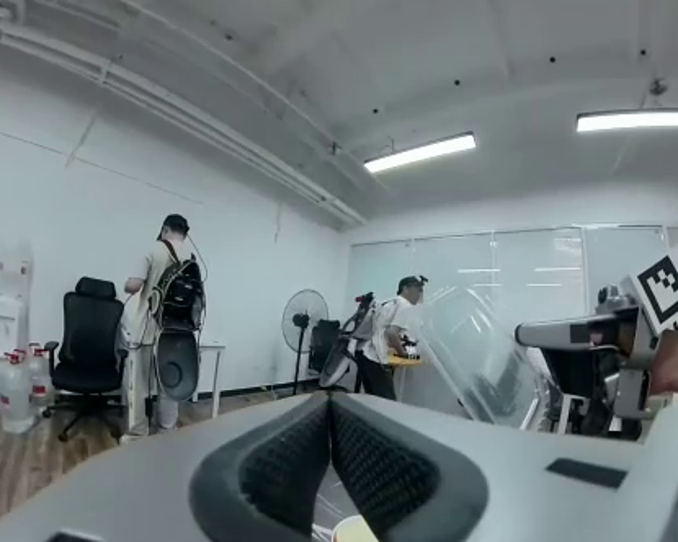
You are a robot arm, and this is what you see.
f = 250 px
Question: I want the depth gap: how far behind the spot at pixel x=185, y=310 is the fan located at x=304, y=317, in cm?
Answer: 154

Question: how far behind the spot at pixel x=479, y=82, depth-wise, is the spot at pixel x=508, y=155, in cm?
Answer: 70

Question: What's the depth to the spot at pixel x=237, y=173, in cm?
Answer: 278

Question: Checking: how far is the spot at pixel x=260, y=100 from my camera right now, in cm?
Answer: 251

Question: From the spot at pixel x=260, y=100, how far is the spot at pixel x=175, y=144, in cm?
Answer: 111

